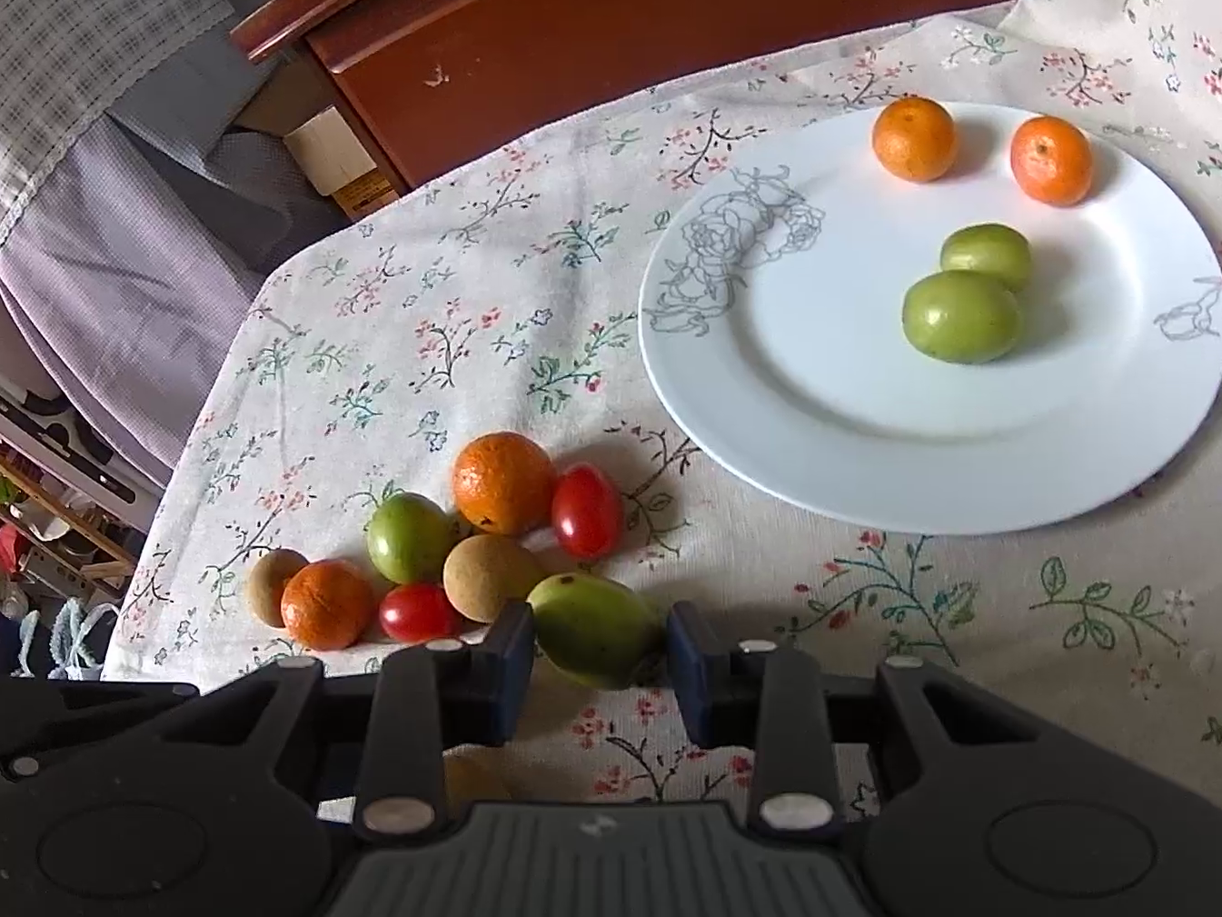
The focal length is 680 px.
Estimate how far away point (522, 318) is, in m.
0.278
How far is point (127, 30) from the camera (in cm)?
39.1
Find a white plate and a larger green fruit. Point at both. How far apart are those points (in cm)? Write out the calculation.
White plate: at (774, 348), depth ≈ 21.1 cm
Larger green fruit: at (597, 632), depth ≈ 14.5 cm
Offset in the image plane ≈ 9.3 cm
Depth offset = 21.1 - 14.5 = 6.6 cm
Total distance = sqrt(offset in the image plane^2 + depth offset^2) = sqrt(9.3^2 + 6.6^2) = 11.4 cm
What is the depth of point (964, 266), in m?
0.179
